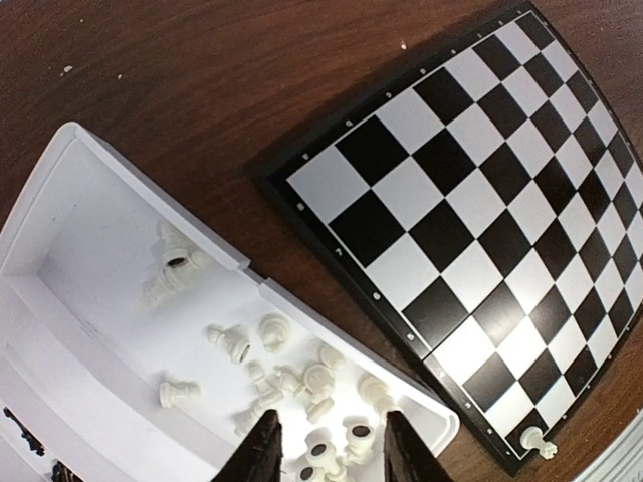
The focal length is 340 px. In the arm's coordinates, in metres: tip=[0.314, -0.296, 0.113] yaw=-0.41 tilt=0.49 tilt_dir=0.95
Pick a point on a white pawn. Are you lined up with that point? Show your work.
White pawn: pixel (532, 436)
Where the gripper would land: (314, 352)
Error right in the image: about 0.152 m
Error up in the image: about -0.073 m
Image right, in the arm's axes = (cos(yaw), sin(yaw)) = (cos(-0.41), sin(-0.41)) = (0.917, -0.399)
Image up, in the arm's axes = (-sin(yaw), cos(yaw)) = (0.399, 0.917)
Move = error right * image right + error up * image up = 0.152 * (0.917, -0.399) + (-0.073) * (0.399, 0.917) = (0.110, -0.128) m
Target = tip + move = (0.314, -0.296) + (0.110, -0.128) = (0.424, -0.424) m
Distance to move = sqrt(0.110^2 + (-0.128)^2) = 0.169 m
Lined up (within 0.02 m)? 0.169 >= 0.02, so no
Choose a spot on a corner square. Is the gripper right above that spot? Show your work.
Corner square: pixel (367, 226)
Where the gripper would land: (314, 352)
Error right in the image: about 0.027 m
Error up in the image: about 0.071 m
Image right, in the arm's axes = (cos(yaw), sin(yaw)) = (cos(-0.41), sin(-0.41)) = (0.917, -0.399)
Image up, in the arm's axes = (-sin(yaw), cos(yaw)) = (0.399, 0.917)
Move = error right * image right + error up * image up = 0.027 * (0.917, -0.399) + 0.071 * (0.399, 0.917) = (0.053, 0.054) m
Target = tip + move = (0.314, -0.296) + (0.053, 0.054) = (0.367, -0.242) m
Distance to move = sqrt(0.053^2 + 0.054^2) = 0.076 m
Lined up (within 0.02 m)? 0.076 >= 0.02, so no
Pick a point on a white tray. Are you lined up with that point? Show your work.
White tray: pixel (87, 353)
Where the gripper would land: (314, 352)
Error right in the image: about -0.136 m
Error up in the image: about -0.005 m
Image right, in the arm's axes = (cos(yaw), sin(yaw)) = (cos(-0.41), sin(-0.41)) = (0.917, -0.399)
Image up, in the arm's axes = (-sin(yaw), cos(yaw)) = (0.399, 0.917)
Move = error right * image right + error up * image up = -0.136 * (0.917, -0.399) + (-0.005) * (0.399, 0.917) = (-0.127, 0.050) m
Target = tip + move = (0.314, -0.296) + (-0.127, 0.050) = (0.187, -0.246) m
Distance to move = sqrt((-0.127)^2 + 0.050^2) = 0.136 m
Lined up (within 0.02 m)? 0.136 >= 0.02, so no
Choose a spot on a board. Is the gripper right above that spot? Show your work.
Board: pixel (469, 198)
Where the gripper would land: (314, 352)
Error right in the image: about 0.091 m
Error up in the image: about 0.090 m
Image right, in the arm's axes = (cos(yaw), sin(yaw)) = (cos(-0.41), sin(-0.41)) = (0.917, -0.399)
Image up, in the arm's axes = (-sin(yaw), cos(yaw)) = (0.399, 0.917)
Move = error right * image right + error up * image up = 0.091 * (0.917, -0.399) + 0.090 * (0.399, 0.917) = (0.119, 0.046) m
Target = tip + move = (0.314, -0.296) + (0.119, 0.046) = (0.433, -0.250) m
Distance to move = sqrt(0.119^2 + 0.046^2) = 0.128 m
Lined up (within 0.02 m)? 0.128 >= 0.02, so no
